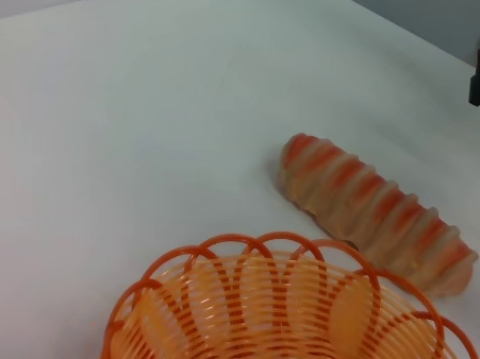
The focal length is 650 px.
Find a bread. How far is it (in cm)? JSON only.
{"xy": [377, 210], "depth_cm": 38.4}
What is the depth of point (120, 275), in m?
0.32
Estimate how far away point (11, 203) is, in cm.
33.6
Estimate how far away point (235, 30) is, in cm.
62.2
